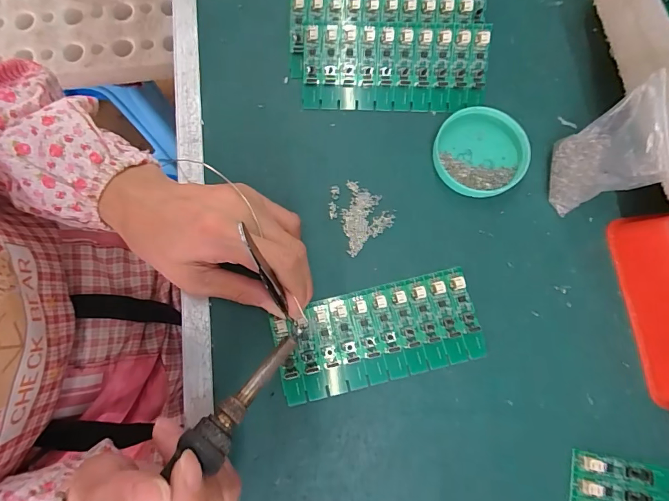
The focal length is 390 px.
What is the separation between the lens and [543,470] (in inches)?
10.19

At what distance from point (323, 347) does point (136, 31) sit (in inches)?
21.47

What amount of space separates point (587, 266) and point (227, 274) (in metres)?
0.252

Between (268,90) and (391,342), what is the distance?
21.5cm

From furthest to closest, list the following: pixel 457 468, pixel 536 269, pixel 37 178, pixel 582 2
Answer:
1. pixel 582 2
2. pixel 536 269
3. pixel 457 468
4. pixel 37 178

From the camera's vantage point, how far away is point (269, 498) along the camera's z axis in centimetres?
24.9

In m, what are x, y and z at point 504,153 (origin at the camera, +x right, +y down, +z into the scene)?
(0.127, -0.073, 0.303)

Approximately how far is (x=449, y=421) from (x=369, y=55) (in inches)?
10.60

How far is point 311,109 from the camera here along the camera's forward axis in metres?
0.310

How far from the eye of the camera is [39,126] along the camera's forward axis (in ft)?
0.776

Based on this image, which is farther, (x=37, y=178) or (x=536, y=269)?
(x=536, y=269)

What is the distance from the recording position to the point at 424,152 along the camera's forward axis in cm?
30.3

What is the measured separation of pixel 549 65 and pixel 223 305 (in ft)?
1.048

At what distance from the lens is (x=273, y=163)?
0.296 meters

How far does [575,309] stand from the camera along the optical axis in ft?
0.930

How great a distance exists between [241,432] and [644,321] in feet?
0.915

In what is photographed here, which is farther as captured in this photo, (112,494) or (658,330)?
(658,330)

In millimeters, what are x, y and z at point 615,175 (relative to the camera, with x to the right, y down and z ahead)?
(173, -46, 252)

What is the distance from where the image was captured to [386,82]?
306 mm

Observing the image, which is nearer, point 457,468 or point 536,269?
point 457,468

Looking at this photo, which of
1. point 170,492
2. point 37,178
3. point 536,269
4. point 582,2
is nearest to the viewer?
point 170,492

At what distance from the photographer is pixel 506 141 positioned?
0.302 meters

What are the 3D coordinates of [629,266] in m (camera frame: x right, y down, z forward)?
(0.203, 0.011, 0.282)
